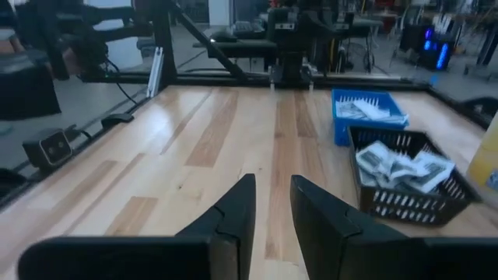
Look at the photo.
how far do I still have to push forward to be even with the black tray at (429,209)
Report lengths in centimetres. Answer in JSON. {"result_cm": 12.0}
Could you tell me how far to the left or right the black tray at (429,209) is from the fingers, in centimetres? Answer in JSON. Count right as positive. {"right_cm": 17.2}
